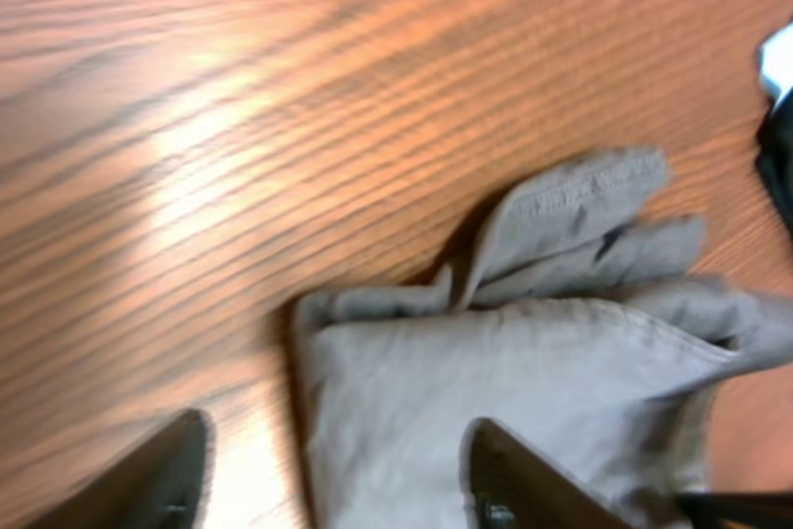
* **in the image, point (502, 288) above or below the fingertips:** above
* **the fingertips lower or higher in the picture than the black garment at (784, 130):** lower
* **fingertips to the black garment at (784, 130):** 41.9 cm
